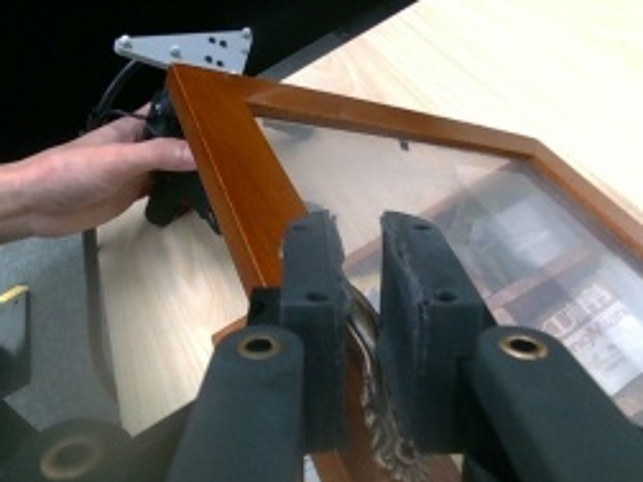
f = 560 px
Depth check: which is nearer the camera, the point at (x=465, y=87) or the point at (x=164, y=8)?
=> The point at (x=465, y=87)
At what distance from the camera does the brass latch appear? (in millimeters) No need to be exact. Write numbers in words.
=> Ninety-nine millimetres
